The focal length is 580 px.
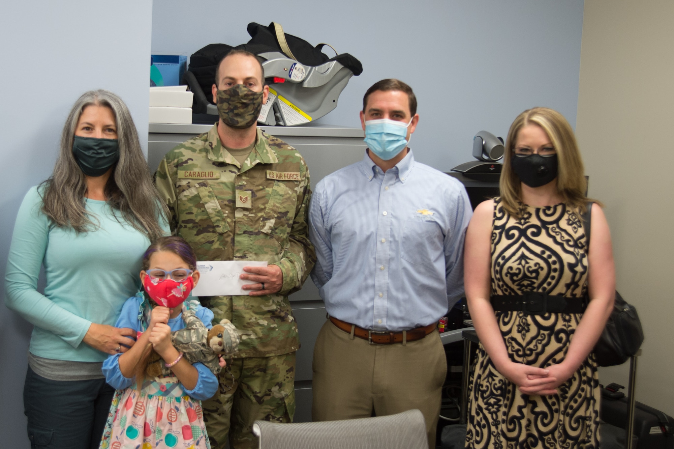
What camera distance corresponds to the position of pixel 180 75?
288 centimetres

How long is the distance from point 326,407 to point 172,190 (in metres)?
0.96

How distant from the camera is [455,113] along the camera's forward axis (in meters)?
3.60

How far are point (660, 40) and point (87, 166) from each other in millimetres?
3020

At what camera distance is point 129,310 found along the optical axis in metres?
1.79

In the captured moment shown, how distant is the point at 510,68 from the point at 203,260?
8.21 feet

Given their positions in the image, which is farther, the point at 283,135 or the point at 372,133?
the point at 283,135

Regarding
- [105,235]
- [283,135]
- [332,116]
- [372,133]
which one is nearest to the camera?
[105,235]

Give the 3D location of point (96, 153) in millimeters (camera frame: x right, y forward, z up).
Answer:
(-740, 1783, 218)

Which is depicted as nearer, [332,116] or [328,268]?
[328,268]

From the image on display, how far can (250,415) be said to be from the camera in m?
2.07

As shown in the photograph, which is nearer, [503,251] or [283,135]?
[503,251]

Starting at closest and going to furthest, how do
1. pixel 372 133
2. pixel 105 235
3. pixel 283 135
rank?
pixel 105 235 → pixel 372 133 → pixel 283 135

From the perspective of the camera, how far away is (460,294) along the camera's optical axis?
7.43 ft

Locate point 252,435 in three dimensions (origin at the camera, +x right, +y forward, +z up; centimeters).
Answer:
(-31, 211, -77)

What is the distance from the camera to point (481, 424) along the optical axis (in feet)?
6.24

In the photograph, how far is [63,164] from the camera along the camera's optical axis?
5.89 feet

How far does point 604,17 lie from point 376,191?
2.39 m

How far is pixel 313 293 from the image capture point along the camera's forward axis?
278 cm

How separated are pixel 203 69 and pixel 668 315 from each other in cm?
272

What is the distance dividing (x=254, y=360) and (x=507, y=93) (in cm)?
250

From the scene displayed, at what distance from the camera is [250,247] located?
6.80 feet

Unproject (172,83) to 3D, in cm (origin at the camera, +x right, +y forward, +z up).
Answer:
(-82, 286, 70)
